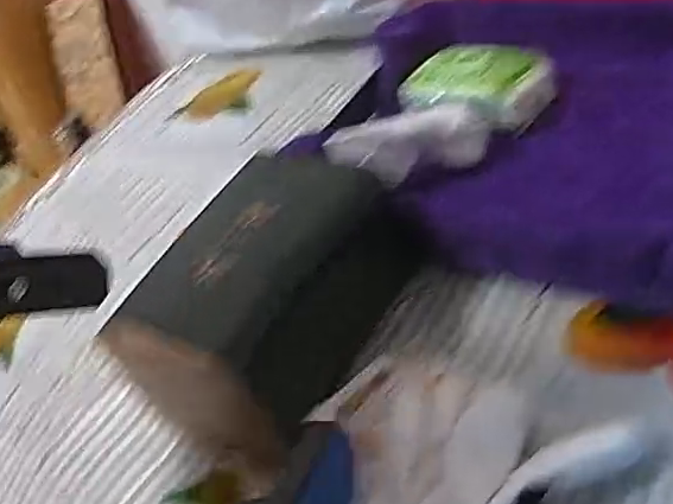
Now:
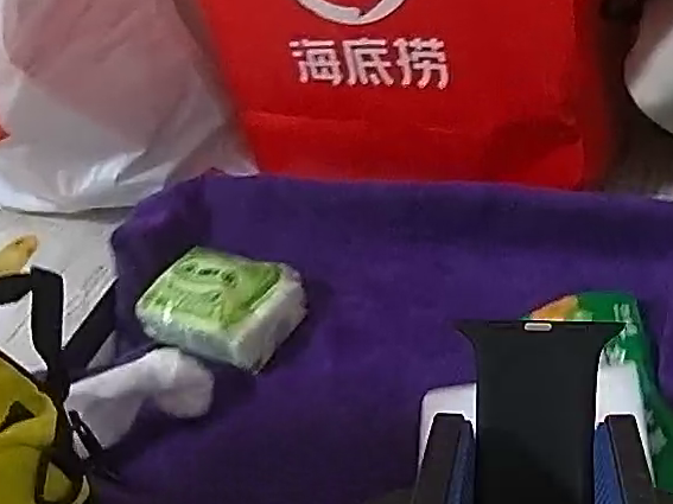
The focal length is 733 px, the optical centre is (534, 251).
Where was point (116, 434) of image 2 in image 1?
[399, 177]
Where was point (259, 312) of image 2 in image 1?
[524, 85]
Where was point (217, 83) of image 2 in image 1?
out of view
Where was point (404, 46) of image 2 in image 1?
out of view
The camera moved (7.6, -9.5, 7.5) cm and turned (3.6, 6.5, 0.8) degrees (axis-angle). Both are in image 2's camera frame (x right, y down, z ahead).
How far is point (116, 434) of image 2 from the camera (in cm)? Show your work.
In image 1: (399, 177)
Lens distortion: too large to triangulate
Depth by eye ≈ 28.3 cm
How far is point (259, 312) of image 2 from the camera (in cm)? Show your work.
In image 1: (524, 85)
Lens distortion: too large to triangulate
Depth by eye ≈ 32.4 cm
